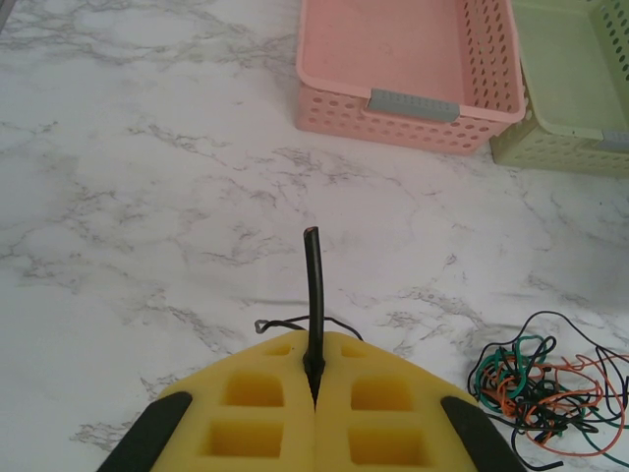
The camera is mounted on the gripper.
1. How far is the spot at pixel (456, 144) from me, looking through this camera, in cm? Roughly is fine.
39 cm
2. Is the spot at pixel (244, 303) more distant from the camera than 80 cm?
nope
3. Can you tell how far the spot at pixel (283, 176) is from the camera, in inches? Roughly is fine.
15 in
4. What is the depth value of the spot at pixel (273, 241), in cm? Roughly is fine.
35 cm
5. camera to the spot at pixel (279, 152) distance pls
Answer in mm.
381 mm
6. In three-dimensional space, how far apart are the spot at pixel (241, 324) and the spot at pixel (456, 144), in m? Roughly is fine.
0.28 m
